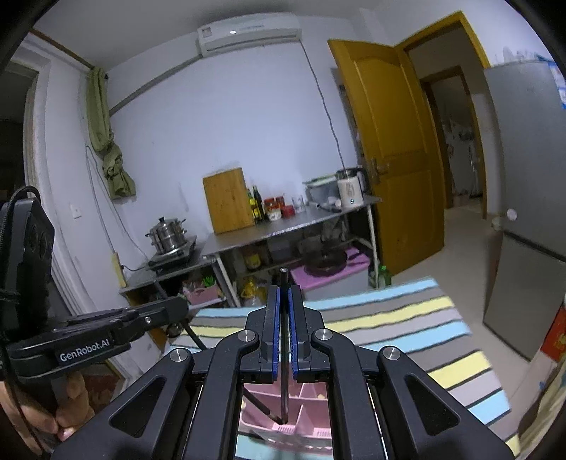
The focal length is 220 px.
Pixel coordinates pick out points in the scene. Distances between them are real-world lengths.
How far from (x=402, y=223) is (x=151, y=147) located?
2.058 metres

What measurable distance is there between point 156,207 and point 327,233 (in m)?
1.343

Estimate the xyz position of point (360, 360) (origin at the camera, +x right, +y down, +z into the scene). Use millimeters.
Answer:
(29, 45, 67)

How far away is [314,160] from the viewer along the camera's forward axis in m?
1.627

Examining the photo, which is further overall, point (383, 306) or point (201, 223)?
point (201, 223)

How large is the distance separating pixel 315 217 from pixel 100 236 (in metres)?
1.431

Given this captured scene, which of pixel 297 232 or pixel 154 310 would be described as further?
pixel 297 232

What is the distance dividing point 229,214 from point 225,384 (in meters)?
1.568

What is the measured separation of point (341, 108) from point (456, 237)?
5.893 feet

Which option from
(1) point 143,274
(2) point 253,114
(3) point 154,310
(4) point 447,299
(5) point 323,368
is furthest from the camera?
(2) point 253,114

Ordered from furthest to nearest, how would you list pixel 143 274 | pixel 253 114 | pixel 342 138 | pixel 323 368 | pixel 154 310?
pixel 342 138 → pixel 253 114 → pixel 143 274 → pixel 154 310 → pixel 323 368

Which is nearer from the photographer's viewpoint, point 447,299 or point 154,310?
point 154,310

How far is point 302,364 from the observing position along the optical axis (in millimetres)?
67

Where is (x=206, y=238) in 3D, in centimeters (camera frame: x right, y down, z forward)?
(-57.4, 0.9, 160.6)

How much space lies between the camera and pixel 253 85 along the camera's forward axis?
54.93 inches

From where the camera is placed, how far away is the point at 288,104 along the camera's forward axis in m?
1.481

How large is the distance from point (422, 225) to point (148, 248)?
7.568 ft

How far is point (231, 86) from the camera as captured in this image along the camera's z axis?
1369 millimetres

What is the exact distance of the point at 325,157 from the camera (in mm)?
1637

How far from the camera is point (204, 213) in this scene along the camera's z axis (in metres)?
1.586

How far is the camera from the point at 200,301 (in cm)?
125.1

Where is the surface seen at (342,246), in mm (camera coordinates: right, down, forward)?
(471, 68, 1629)

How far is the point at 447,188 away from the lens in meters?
2.456
